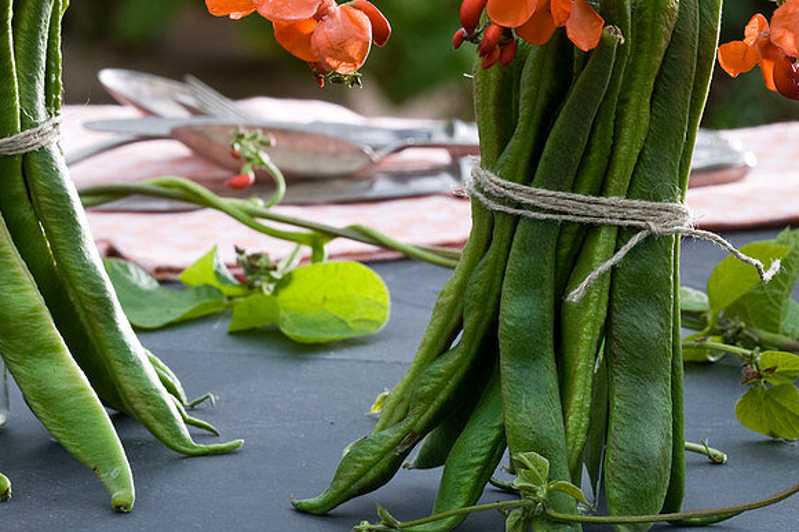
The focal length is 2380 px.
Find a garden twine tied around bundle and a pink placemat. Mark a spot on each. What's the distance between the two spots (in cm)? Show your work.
Garden twine tied around bundle: pixel (599, 215), depth ≈ 67.1 cm
Pink placemat: pixel (440, 215), depth ≈ 104.5 cm
Offset in the image plane ≈ 3.3 cm
Depth offset = 104.5 − 67.1 = 37.4 cm
Distance = √(offset in the image plane² + depth offset²) = √(3.3² + 37.4²) = 37.5 cm
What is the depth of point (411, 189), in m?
1.081
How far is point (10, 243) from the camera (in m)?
0.710
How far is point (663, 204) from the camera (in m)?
0.674
